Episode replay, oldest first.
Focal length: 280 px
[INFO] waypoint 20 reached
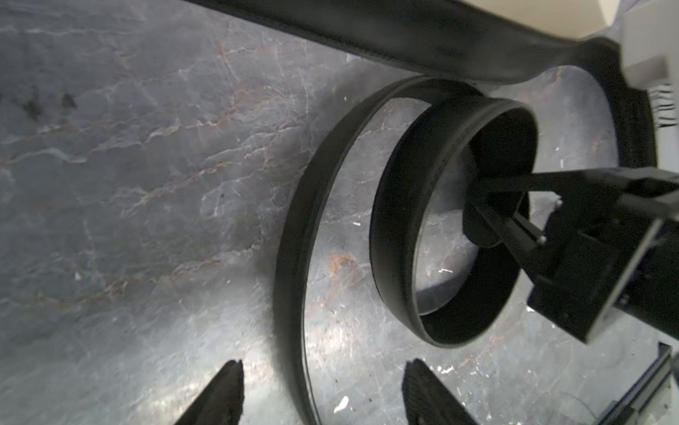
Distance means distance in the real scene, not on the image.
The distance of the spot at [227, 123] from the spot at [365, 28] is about 8.7 centimeters.
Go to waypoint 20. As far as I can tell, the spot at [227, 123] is 13.4 centimeters from the camera.
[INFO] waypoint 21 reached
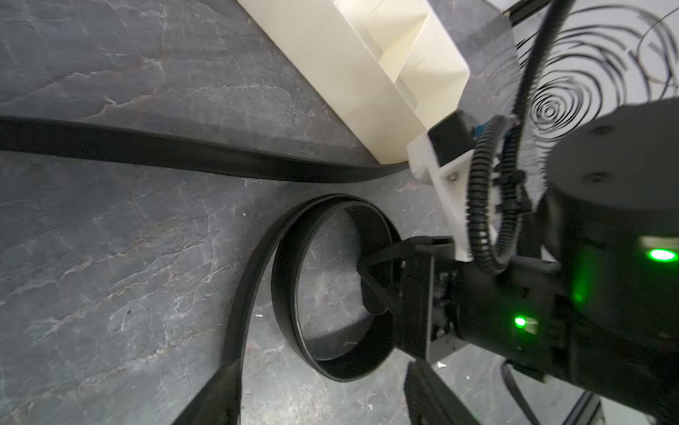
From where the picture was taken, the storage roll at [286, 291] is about 19.9 centimeters away.
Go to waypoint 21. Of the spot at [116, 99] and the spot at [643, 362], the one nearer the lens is the spot at [643, 362].
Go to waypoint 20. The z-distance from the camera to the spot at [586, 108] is 34.3 centimeters.
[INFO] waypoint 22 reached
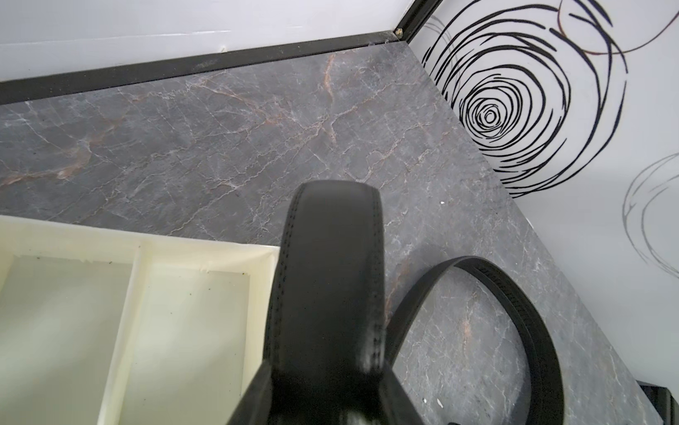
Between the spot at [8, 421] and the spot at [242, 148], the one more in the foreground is the spot at [8, 421].
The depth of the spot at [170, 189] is 21.9 centimeters.
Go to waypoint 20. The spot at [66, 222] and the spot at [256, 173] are 7.9 centimeters apart.
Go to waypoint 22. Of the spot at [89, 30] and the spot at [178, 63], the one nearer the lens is the spot at [89, 30].
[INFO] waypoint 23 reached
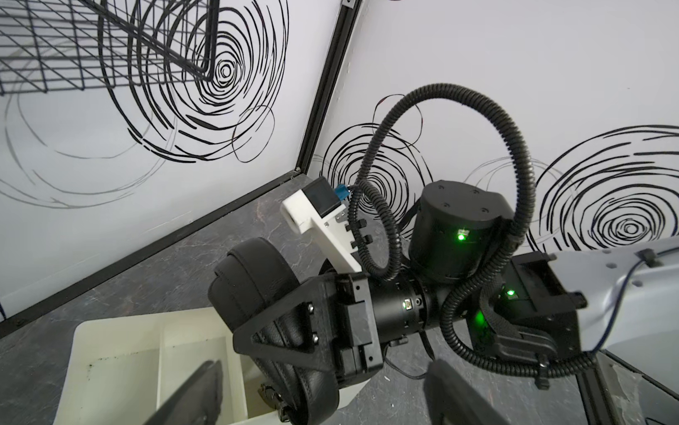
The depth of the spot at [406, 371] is 42.9 centimeters.
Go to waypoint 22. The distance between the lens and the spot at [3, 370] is 13.8 centimeters.
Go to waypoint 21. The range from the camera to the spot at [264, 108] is 23.1 centimeters.
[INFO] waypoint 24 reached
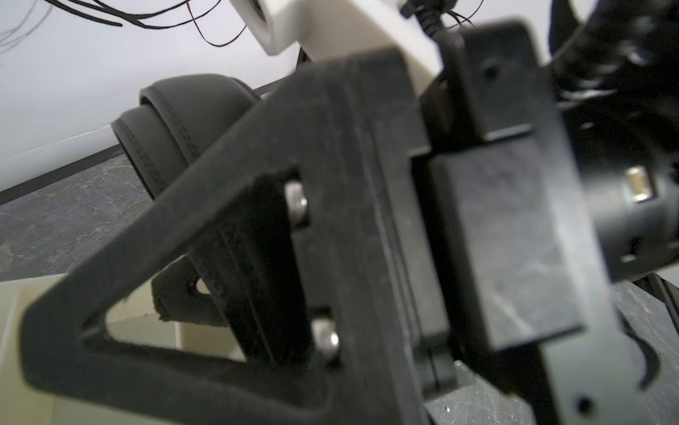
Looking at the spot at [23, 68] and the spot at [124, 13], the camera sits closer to the spot at [23, 68].
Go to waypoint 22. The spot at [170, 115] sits 24.0 centimeters from the camera.
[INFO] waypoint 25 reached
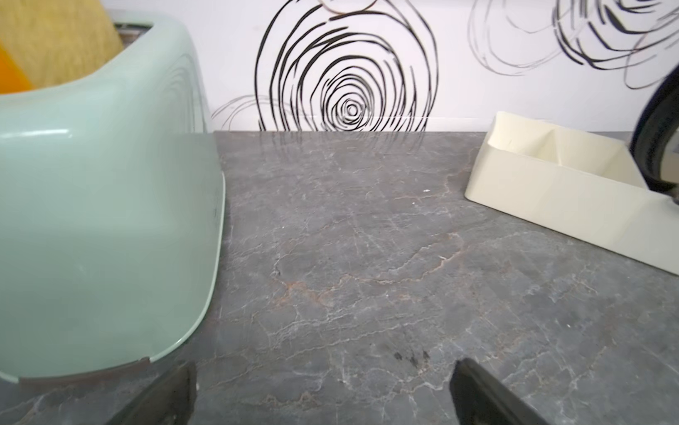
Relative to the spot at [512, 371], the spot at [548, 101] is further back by 33.8 centimeters.
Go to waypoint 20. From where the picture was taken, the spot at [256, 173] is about 14.2 centimeters away.
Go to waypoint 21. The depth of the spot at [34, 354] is 13.4 centimeters.
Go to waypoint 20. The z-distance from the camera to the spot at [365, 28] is 14.9 centimeters.
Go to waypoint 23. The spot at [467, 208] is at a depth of 20.2 centimeters.
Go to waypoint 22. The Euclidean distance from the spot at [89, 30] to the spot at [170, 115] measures 8.6 centimeters.
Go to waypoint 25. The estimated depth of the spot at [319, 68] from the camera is 44.7 centimeters.
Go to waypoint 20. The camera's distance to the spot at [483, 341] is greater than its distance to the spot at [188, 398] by 12.1 centimeters.
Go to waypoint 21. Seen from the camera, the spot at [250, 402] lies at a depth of 19.4 centimeters.
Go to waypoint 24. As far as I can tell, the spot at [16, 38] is 21.0 centimeters from the camera.
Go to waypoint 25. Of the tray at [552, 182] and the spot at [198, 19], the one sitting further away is the spot at [198, 19].
